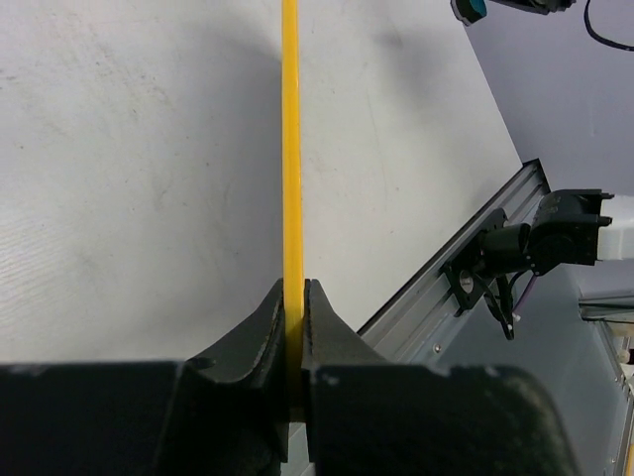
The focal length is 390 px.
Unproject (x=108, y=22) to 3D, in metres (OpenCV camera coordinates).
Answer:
(-0.151, -0.161, 0.281)

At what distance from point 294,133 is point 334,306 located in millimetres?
251

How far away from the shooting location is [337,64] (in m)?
0.434

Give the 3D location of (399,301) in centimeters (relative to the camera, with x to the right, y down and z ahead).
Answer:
(9.1, 6.4, 41.9)

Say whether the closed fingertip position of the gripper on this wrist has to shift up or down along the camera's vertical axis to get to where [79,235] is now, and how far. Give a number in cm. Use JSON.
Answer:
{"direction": "up", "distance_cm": 2.1}

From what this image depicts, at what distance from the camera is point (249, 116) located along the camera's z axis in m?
0.344

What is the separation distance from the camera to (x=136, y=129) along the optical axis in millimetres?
278

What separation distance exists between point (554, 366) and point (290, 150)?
0.673 metres

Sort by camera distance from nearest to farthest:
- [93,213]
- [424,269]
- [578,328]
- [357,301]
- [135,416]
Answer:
[135,416] < [93,213] < [357,301] < [424,269] < [578,328]

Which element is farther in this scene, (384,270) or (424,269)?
(424,269)

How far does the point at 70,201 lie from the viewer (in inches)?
9.57

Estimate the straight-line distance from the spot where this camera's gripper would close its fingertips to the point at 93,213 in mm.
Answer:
175

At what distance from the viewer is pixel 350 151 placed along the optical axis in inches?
16.45

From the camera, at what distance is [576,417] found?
634 millimetres

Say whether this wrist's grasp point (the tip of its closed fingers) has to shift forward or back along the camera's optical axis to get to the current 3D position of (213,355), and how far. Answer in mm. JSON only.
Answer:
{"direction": "back", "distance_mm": 71}

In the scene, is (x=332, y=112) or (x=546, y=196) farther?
(x=546, y=196)

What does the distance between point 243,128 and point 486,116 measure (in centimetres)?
49.0

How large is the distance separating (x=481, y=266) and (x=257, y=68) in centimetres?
37.1

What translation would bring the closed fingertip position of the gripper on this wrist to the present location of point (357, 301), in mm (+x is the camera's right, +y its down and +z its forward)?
(46, 41, 229)

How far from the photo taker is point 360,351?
3.17 inches

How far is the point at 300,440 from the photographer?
0.063 meters

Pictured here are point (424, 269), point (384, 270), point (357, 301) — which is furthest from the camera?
point (424, 269)

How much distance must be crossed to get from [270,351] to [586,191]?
496 mm

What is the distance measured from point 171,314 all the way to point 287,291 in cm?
18.3

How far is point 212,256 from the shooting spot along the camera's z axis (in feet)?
0.971

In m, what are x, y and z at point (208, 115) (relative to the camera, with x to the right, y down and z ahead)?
(-0.087, -0.104, 0.318)
